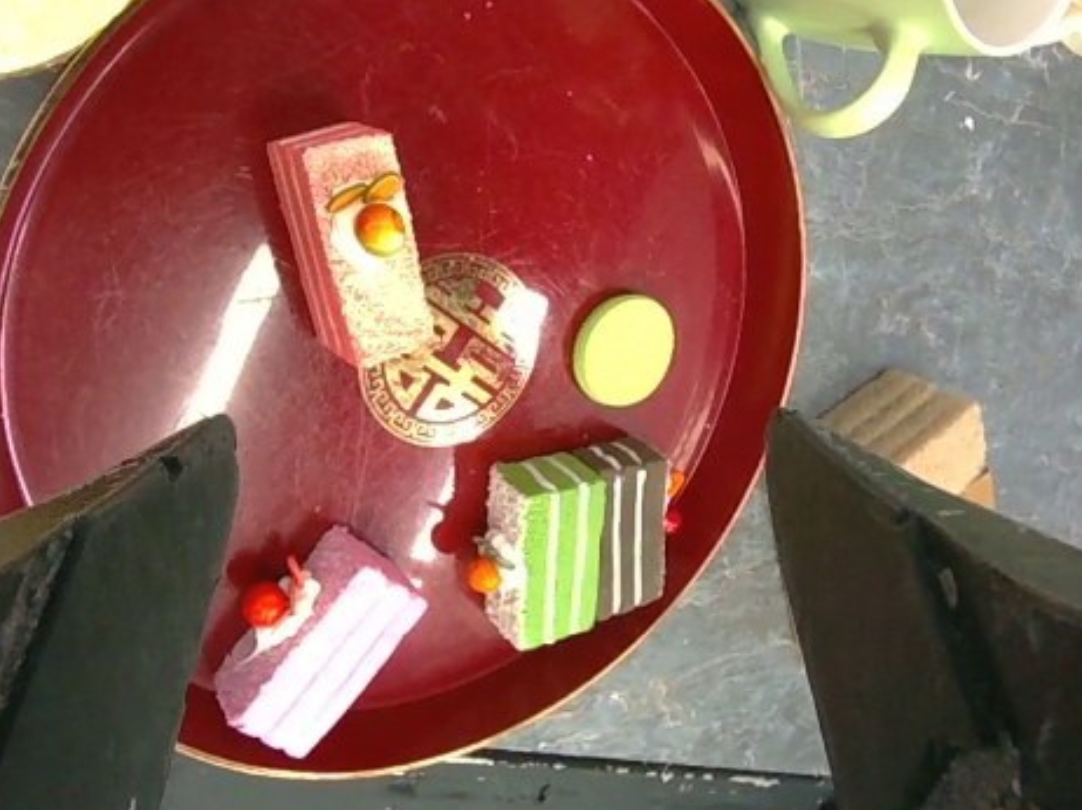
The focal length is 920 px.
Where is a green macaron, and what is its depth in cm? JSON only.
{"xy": [624, 349], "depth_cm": 35.4}
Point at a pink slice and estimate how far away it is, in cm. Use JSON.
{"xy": [322, 640], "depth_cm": 29.2}
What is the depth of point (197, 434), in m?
0.14
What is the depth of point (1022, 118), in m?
0.47
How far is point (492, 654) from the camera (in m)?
0.37
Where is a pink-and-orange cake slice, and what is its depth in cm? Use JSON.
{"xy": [350, 242], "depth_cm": 25.3}
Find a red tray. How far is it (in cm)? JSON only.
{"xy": [146, 223], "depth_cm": 25.9}
